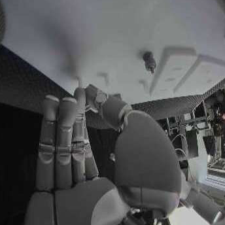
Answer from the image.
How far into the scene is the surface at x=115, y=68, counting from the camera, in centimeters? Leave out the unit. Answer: 12.3
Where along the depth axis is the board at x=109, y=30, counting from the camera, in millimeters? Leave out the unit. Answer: 73
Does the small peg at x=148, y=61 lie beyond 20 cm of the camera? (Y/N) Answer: N
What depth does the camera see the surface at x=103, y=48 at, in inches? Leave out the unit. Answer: 3.6
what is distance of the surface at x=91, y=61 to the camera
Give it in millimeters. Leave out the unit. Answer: 104
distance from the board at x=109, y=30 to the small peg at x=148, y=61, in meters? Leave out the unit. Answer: 0.054
